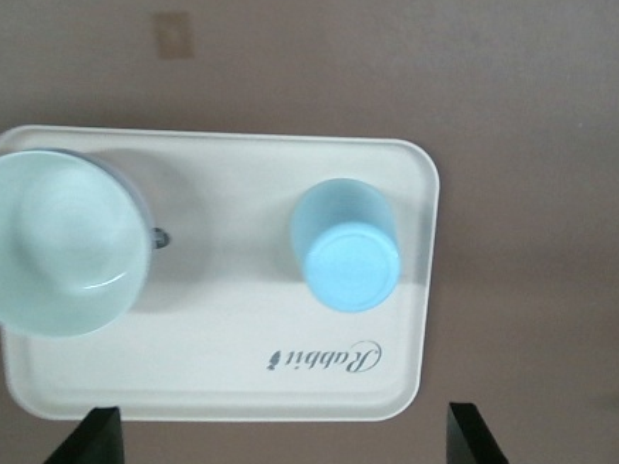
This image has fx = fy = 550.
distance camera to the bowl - 38 cm
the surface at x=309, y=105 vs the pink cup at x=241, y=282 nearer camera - not found
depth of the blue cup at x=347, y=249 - 30 cm
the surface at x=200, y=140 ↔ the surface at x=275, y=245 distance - 9 cm
